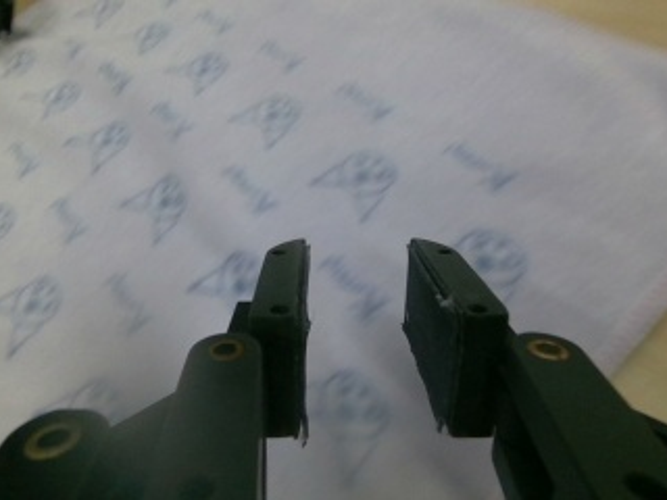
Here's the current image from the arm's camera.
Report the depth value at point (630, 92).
The depth is 0.169 m.
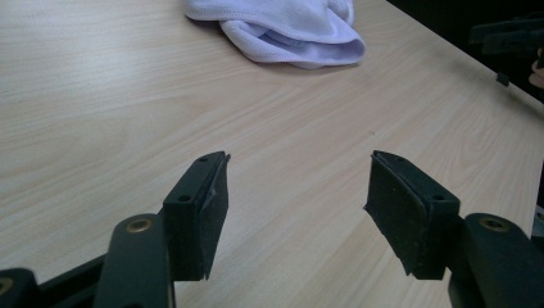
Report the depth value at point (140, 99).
The depth is 0.203 m.
